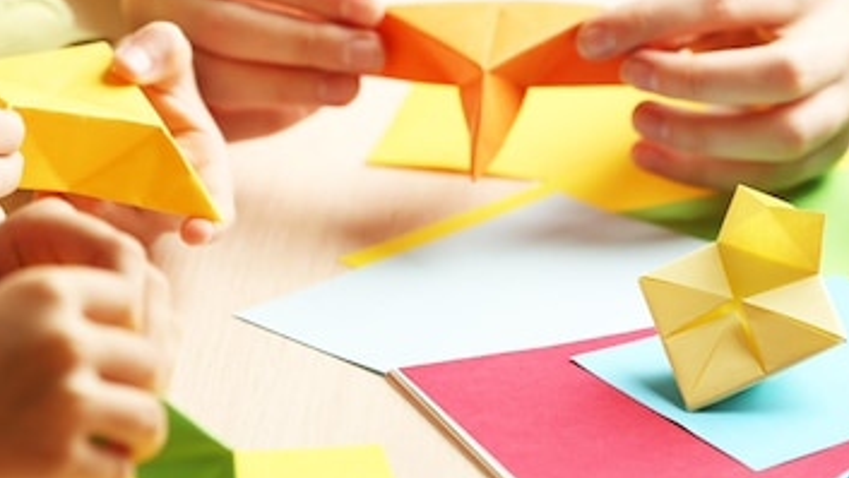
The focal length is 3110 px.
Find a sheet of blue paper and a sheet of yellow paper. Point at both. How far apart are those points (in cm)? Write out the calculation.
Sheet of blue paper: at (482, 287), depth ≈ 108.7 cm
Sheet of yellow paper: at (539, 145), depth ≈ 119.1 cm
Gap in the image plane ≈ 5.7 cm
Depth gap = 119.1 - 108.7 = 10.4 cm
Straight-line distance = √(gap in the image plane² + depth gap²) = √(5.7² + 10.4²) = 11.9 cm
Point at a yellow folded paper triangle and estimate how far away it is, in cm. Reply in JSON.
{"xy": [85, 128], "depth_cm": 106.2}
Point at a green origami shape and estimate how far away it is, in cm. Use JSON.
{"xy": [162, 474], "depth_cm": 92.7}
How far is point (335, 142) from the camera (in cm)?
119.3
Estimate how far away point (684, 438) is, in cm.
99.4
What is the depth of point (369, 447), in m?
0.990
